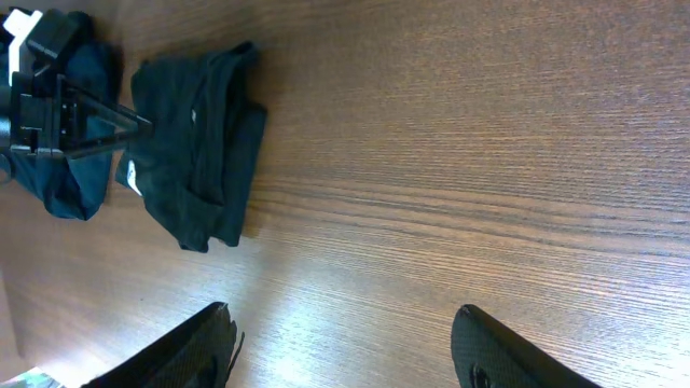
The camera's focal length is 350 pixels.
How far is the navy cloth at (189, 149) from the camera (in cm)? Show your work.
True size ≈ 18.1 cm
Edge pixels: (176, 237), (205, 55)
Apparent size = √((205 - 176)² + (237 - 55)²) = 184 px
Depth = focal length · true size / apparent size = 350 · 18.1 / 184 = 34.4 cm
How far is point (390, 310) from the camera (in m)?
0.289
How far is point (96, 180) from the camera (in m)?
0.468
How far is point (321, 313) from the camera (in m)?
0.326
